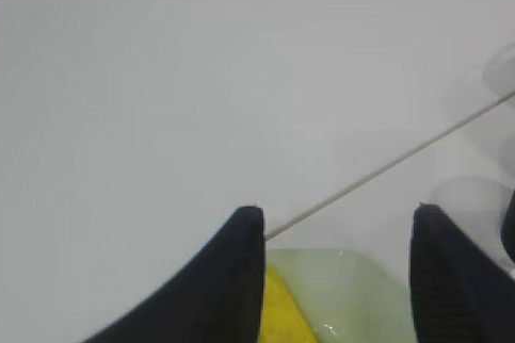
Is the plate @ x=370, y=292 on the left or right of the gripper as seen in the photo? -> right
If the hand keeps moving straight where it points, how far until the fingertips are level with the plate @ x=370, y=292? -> 21.6 centimeters
